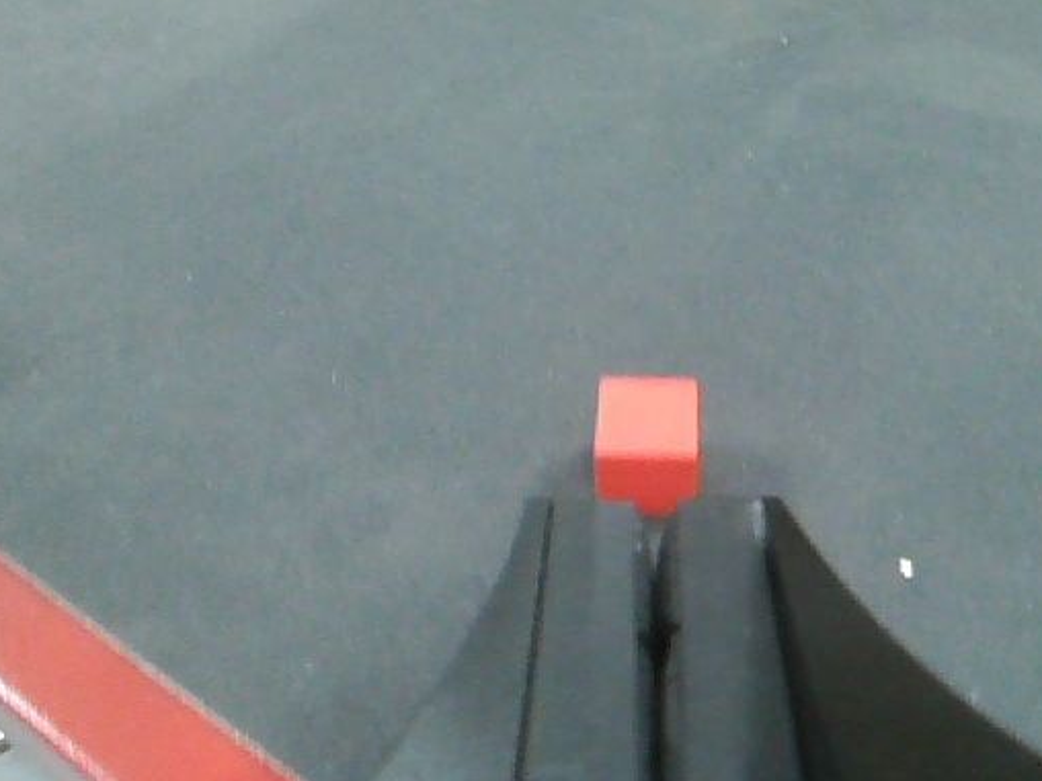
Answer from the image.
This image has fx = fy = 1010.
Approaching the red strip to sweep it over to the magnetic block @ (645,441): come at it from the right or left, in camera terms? left
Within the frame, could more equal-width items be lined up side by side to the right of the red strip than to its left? yes
